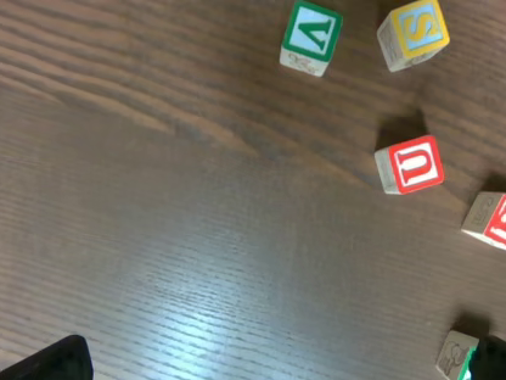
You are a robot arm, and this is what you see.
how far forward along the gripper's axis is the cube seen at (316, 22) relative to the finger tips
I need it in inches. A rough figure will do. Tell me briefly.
It's 7 inches.
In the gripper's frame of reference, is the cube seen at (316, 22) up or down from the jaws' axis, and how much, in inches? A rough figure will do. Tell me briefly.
3 inches up in the tool frame.
